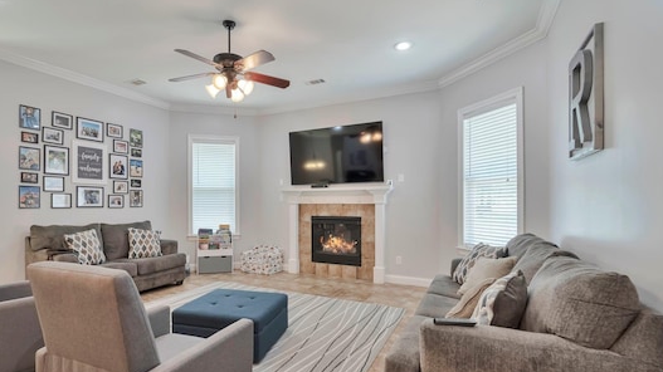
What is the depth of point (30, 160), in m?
4.05
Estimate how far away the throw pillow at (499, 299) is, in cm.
164.8
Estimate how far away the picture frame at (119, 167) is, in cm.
503.1
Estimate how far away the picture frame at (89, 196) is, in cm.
468.6
